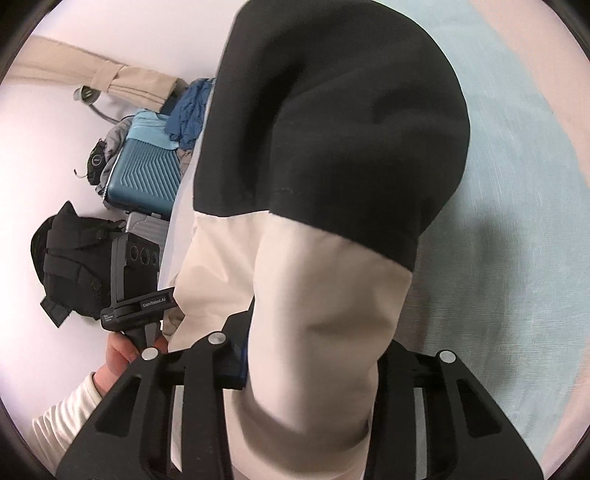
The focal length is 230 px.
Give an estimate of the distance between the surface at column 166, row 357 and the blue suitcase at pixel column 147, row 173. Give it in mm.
roughly 860 millimetres
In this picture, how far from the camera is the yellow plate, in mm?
not in view
